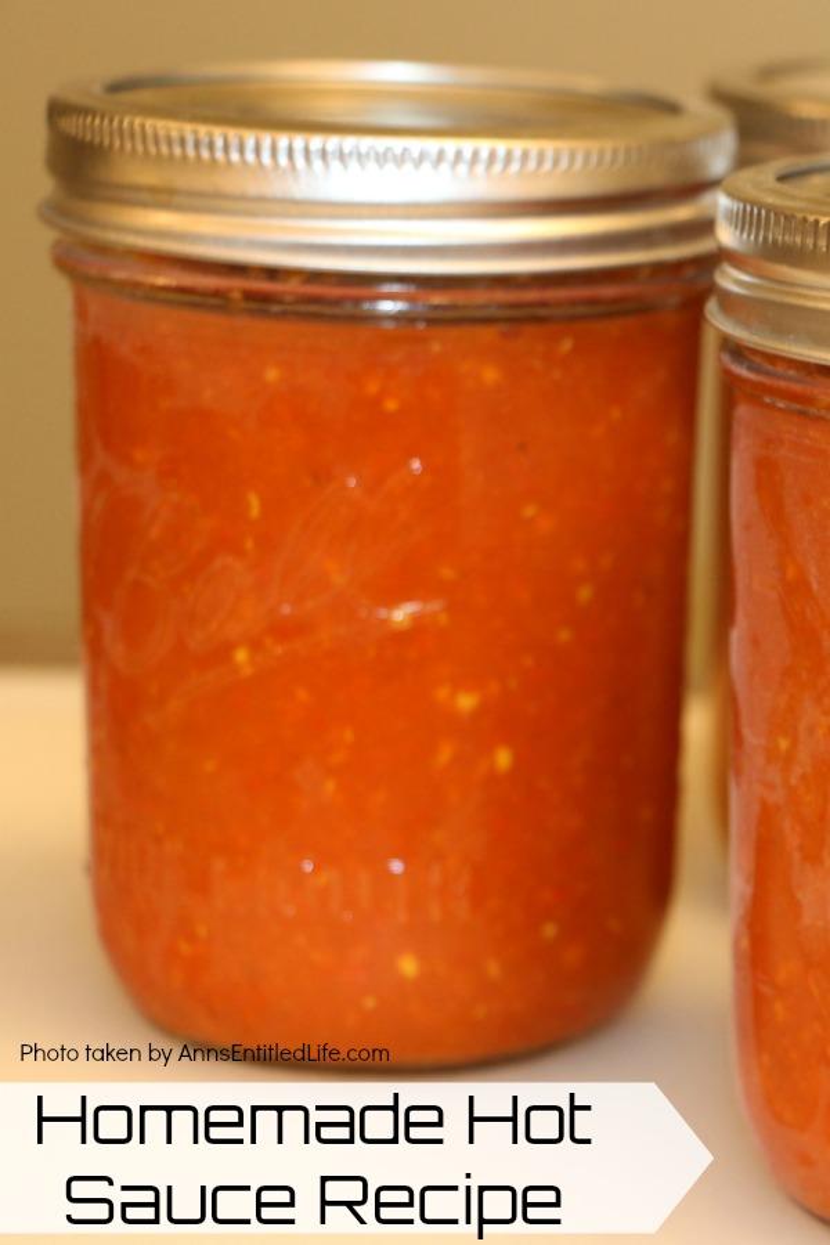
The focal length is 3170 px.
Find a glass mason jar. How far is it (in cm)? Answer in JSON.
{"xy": [385, 540], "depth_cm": 41.5}
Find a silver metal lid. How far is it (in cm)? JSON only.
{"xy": [386, 166], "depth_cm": 40.2}
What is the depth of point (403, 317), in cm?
40.8
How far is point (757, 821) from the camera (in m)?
0.396
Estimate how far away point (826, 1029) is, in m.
0.388
